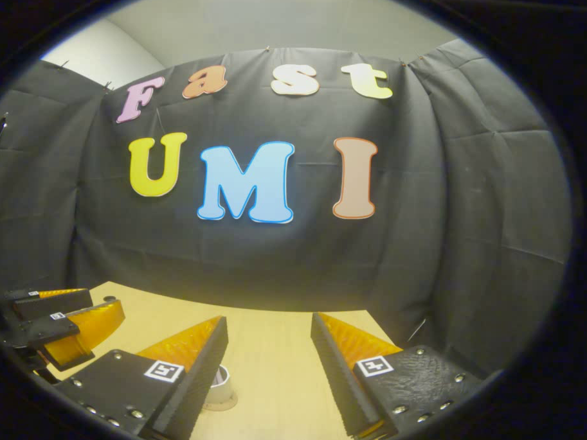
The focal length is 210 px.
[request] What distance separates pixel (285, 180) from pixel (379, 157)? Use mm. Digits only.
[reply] 339
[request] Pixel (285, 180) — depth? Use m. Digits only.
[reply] 0.654
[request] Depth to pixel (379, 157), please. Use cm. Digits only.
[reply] 64.1
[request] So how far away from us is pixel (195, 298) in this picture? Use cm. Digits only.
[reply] 72.6
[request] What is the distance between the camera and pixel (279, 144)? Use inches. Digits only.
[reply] 25.7
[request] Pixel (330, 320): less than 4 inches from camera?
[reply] no
